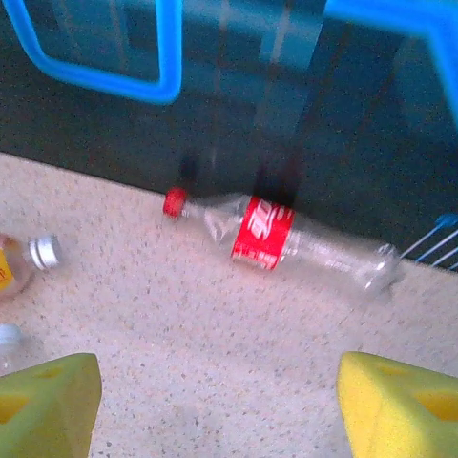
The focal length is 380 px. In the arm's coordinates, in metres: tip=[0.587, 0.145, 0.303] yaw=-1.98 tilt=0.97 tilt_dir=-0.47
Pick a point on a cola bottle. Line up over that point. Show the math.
Cola bottle: at (274, 234)
Going straight down, the gripper lands at: (190, 420)
Error right in the image ≈ 0.075 m
Error up in the image ≈ 0.157 m
Image right, in the arm's axes = (cos(yaw), sin(yaw)) = (cos(-1.98), sin(-1.98)) = (-0.398, -0.917)
Image up, in the arm's axes = (-sin(yaw), cos(yaw)) = (0.917, -0.398)
Move = error right * image right + error up * image up = 0.075 * (-0.398, -0.917) + 0.157 * (0.917, -0.398) = (0.114, -0.131) m
Goal = tip + move = (0.587, 0.145) + (0.114, -0.131) = (0.701, 0.014) m
Distance to move = sqrt(0.114^2 + (-0.131)^2) = 0.174 m
Lined up before moving (within 0.02 m)? 0.174 >= 0.02, so no
